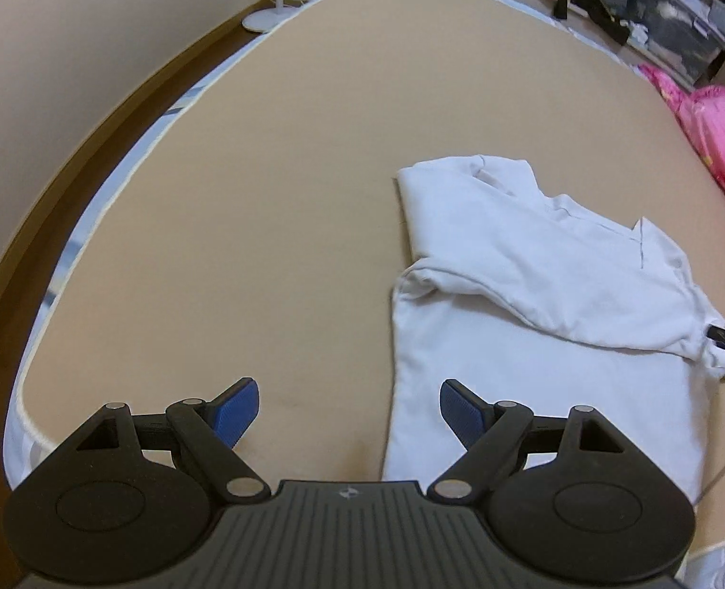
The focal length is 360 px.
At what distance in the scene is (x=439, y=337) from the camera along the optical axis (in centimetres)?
28.9

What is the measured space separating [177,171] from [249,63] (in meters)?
0.276

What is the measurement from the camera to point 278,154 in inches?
14.43

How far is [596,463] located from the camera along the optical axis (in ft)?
0.197

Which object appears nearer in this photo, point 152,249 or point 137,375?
point 137,375

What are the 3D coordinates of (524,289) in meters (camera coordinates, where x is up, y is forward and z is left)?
(0.006, 0.311, -0.154)

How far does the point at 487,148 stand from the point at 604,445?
0.433 meters

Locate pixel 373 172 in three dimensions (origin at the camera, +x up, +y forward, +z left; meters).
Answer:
(0.133, 0.368, -0.012)

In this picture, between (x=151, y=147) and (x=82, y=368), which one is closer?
(x=82, y=368)

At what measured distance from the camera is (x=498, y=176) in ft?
1.210

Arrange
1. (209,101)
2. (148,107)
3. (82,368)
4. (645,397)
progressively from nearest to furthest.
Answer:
(82,368) → (645,397) → (209,101) → (148,107)

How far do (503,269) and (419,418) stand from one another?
0.159m

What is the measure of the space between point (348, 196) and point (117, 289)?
246mm

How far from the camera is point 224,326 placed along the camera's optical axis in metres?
0.271

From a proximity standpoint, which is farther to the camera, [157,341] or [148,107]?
[148,107]

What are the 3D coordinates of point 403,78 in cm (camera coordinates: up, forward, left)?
(34.4, 48.1, -6.6)

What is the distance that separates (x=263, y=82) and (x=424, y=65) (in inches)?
10.96

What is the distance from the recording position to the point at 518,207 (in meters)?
0.357

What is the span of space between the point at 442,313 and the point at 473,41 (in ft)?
2.294

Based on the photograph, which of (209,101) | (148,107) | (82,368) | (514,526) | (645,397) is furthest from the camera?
(148,107)

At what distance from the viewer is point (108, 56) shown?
81.2cm

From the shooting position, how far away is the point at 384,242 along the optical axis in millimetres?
327

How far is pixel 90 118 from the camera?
882 mm
